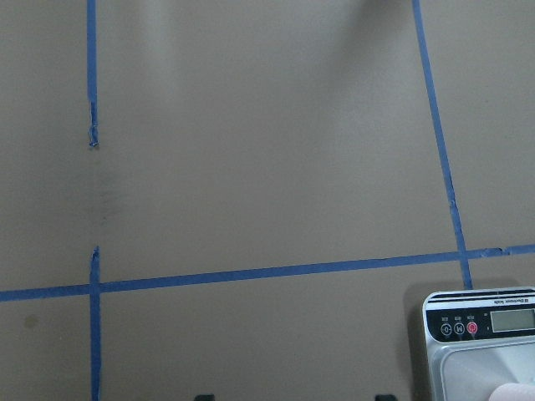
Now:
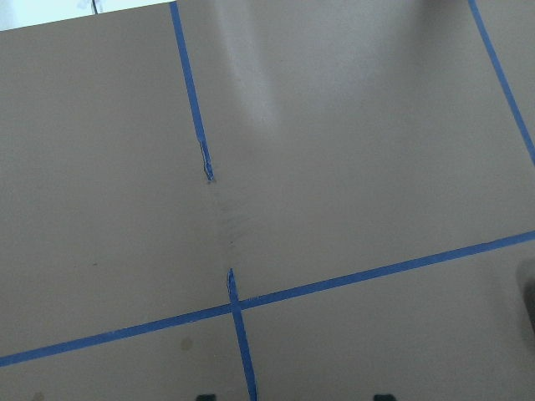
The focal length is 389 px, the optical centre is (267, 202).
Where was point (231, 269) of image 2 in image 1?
[97, 247]
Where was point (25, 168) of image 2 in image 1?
out of view
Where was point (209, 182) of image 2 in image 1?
[91, 148]
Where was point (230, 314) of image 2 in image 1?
[87, 296]
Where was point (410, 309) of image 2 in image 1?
[285, 317]
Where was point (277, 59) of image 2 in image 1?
[194, 27]
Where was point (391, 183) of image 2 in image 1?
[292, 180]
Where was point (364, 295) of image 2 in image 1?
[238, 295]
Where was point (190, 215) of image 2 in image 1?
[62, 181]
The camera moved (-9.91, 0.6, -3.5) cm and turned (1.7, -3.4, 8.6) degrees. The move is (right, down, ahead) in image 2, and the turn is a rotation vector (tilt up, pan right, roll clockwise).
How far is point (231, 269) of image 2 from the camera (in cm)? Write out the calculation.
Match in image 1: (97, 247)
Lens distortion: small
Without the rotation = (97, 247) rotated by (-1.7, 3.4, -8.6) degrees = (132, 280)
Parallax in x = 132 - 231 = -99 px
Pixels from centre = 132 - 267 = -135 px
Depth = (focal length × move right - pixels from centre × move ahead) / parallax = (389 × (-9.91) - (-135) × (-3.5)) / (-99) = (-3854.99 - 472.5) / (-99) = -4327.49 / (-99) = 43.7 cm
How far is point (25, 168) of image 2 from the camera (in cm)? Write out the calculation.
Match in image 1: out of view, so can't triangulate
Estimated depth ≈ 45.9 cm
